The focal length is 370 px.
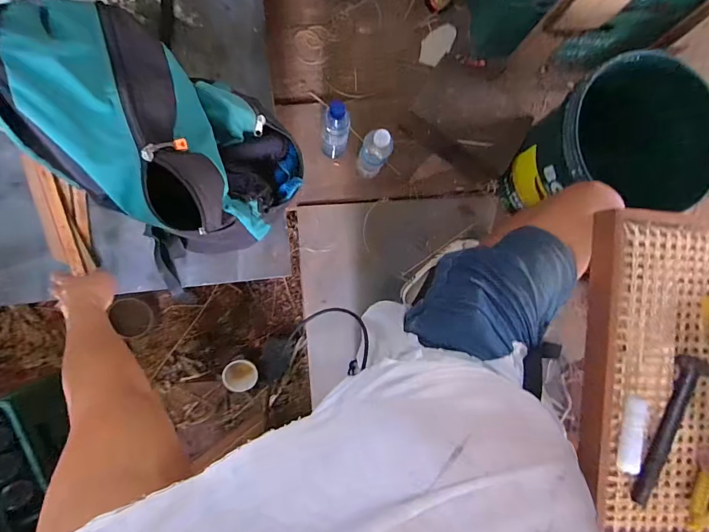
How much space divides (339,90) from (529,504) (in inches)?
36.31

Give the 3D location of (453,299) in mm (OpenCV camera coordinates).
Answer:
(142, 48, 531)

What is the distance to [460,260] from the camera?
1.869ft

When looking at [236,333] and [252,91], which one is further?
[236,333]

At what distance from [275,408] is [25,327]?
30.07 inches

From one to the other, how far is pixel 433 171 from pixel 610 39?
52.7 cm

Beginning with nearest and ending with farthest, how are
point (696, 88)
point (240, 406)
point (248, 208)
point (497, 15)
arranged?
point (248, 208), point (696, 88), point (497, 15), point (240, 406)

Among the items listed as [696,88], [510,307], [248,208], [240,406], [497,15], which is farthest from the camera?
[240,406]

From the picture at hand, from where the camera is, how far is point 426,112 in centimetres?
90.2

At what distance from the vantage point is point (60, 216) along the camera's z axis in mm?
670

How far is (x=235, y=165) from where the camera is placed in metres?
0.591

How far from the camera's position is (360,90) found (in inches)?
37.00

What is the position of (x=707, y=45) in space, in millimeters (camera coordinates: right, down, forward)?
(1017, -635, 1068)

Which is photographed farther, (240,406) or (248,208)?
(240,406)

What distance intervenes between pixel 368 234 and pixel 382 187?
131 millimetres

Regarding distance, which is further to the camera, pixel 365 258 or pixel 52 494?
pixel 365 258

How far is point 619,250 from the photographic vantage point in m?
0.521

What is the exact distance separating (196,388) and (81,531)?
3.499 ft

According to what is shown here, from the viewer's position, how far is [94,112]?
420 millimetres

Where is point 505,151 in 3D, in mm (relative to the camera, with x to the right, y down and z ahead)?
(361, -274, 889)

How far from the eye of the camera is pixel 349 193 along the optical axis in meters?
0.931

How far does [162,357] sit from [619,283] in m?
1.157

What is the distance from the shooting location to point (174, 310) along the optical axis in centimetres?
112.9
